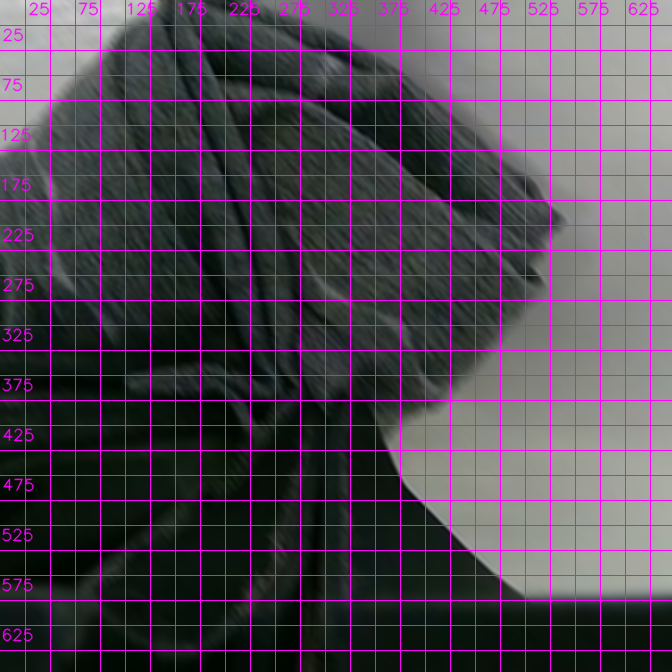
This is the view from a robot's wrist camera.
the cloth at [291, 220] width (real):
8.0 cm
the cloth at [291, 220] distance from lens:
14.4 cm
